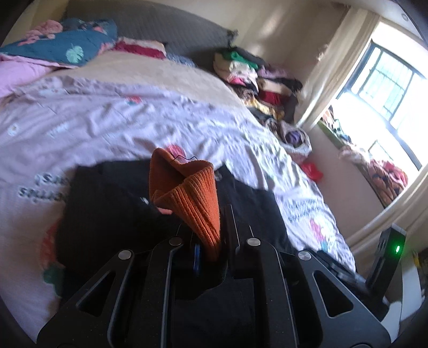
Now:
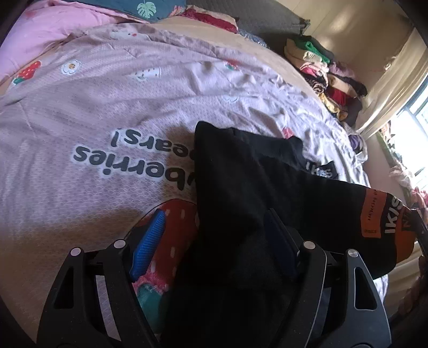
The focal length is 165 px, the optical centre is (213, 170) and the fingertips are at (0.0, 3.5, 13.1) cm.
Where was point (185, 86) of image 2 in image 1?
[83, 133]
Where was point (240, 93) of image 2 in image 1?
[130, 126]
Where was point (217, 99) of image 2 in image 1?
[104, 138]
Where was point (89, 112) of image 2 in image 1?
[25, 165]
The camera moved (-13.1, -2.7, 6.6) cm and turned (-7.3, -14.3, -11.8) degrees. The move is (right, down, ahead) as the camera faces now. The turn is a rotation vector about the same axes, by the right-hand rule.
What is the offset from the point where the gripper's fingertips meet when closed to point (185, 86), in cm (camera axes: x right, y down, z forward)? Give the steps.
In image 1: (83, 133)
Lens distortion: too large to triangulate
Depth by eye ≈ 22.9 cm
Right of the camera ≈ -4.4 cm
Down from the camera ≈ -13.0 cm
Offset = (right, down, depth) - fingertips = (-4.4, -13.0, 22.9) - (0.0, 3.5, 13.1) = (-4.4, -16.5, 9.8) cm
Would the fingertips close on that exact spot? no
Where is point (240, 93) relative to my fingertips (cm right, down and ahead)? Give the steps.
In image 1: (130, 126)
Lens distortion: too large to triangulate
Depth by eye ≈ 29.3 cm
Right of the camera ≈ 5.2 cm
Down from the camera ≈ -14.9 cm
Offset = (right, down, depth) - fingertips = (5.2, -14.9, 29.3) - (0.0, 3.5, 13.1) = (5.2, -18.4, 16.2) cm
Would the fingertips close on that exact spot? no
